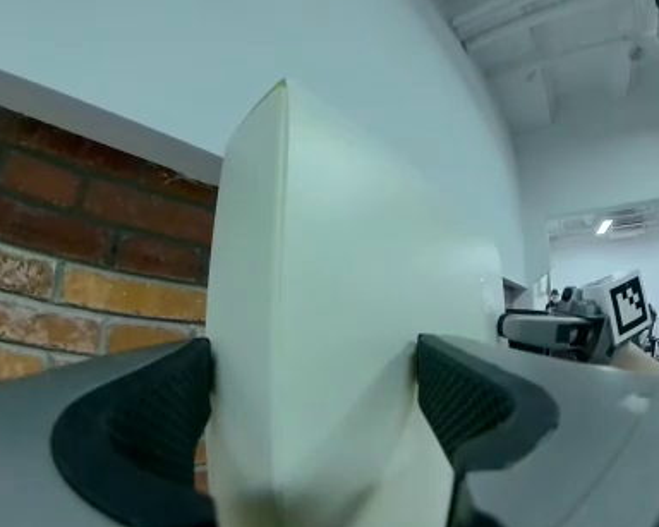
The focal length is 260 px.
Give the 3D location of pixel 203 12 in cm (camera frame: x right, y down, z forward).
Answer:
(-14.8, -28.0, 19.2)

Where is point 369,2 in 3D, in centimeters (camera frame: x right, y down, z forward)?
(10.3, -63.0, 43.4)

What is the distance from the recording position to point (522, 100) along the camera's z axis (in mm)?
1823

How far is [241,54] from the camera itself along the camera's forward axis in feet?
0.765

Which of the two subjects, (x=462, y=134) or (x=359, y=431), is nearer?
(x=359, y=431)

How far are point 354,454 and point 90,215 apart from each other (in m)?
0.365

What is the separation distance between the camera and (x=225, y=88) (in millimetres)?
226

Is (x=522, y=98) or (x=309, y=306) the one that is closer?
(x=309, y=306)

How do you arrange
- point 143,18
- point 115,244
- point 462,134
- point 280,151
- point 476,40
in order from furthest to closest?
point 476,40, point 462,134, point 115,244, point 143,18, point 280,151

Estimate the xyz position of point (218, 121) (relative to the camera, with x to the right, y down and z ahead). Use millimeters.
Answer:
(-115, -143, 225)

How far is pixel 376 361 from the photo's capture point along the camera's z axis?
0.087 metres

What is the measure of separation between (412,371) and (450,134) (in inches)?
33.74

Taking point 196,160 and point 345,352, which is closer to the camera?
point 345,352

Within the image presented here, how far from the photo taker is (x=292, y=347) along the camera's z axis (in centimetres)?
6.6

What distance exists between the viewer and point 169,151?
22.6cm

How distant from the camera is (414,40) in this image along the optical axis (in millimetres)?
600

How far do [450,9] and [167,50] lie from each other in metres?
1.693

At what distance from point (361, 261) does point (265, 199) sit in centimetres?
3.7

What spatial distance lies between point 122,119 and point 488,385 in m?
0.288

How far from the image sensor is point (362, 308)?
8.5cm

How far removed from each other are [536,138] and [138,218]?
11.271 feet

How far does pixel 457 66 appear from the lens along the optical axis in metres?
0.954

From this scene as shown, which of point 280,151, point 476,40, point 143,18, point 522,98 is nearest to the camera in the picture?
point 280,151
